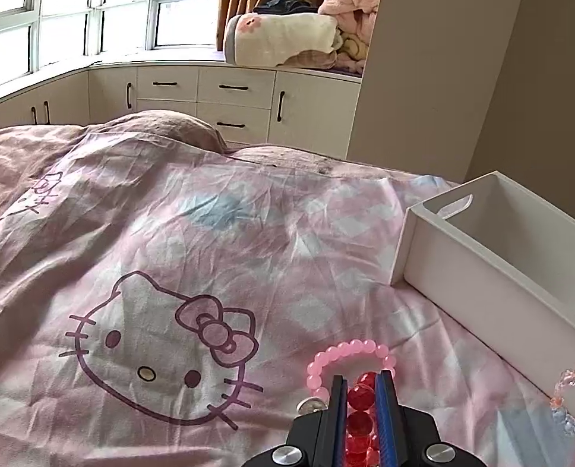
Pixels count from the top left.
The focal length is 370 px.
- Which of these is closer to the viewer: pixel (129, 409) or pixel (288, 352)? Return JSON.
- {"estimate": "pixel (129, 409)"}
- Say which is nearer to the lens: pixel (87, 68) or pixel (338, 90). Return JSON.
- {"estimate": "pixel (338, 90)"}
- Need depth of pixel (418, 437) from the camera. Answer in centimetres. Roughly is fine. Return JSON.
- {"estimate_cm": 8}
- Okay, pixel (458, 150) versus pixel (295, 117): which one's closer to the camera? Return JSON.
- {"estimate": "pixel (458, 150)"}
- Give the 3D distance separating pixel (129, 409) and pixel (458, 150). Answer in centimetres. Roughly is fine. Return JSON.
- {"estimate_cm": 108}
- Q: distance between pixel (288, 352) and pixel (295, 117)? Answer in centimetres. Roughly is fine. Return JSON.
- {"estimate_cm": 129}
